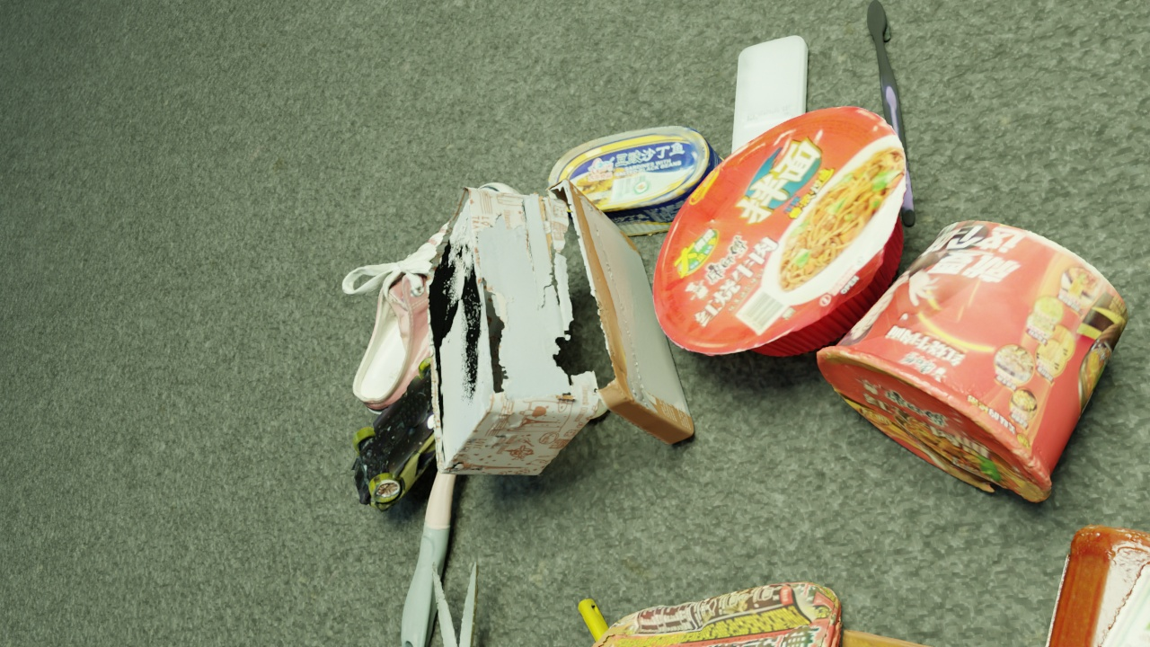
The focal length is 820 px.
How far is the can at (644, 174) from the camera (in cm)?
67.7
